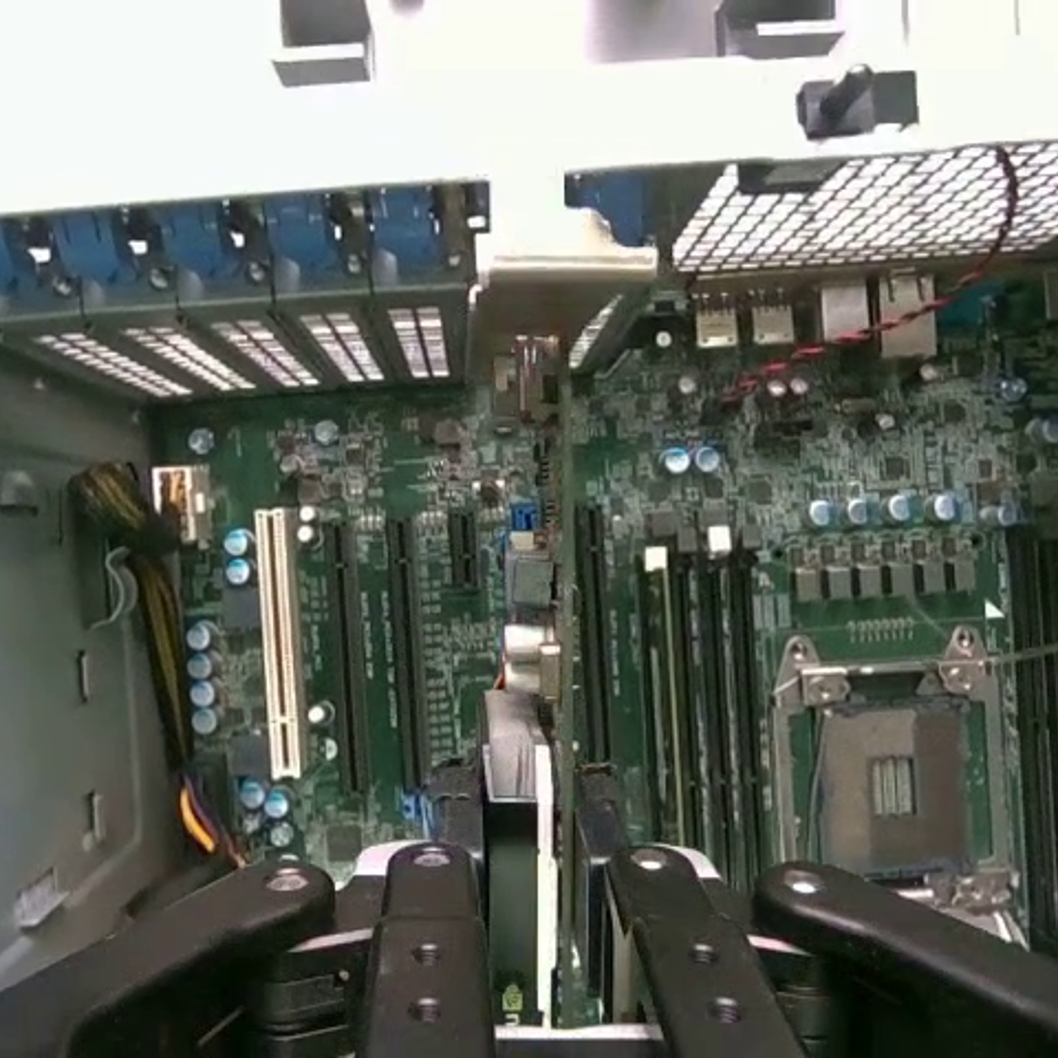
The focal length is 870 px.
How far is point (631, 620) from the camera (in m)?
0.287
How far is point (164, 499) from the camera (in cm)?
25.9
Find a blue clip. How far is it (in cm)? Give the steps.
Pixel: (91, 241)
Edges: (59, 256), (126, 241)
Size in the image = sqrt((126 - 59)^2 + (256 - 241)^2) = 69 px
Physical size: about 1.3 cm
Depth = focal length * physical size / size in the image = 870 * 1.3 / 69 = 16.4 cm
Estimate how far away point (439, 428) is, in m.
0.287
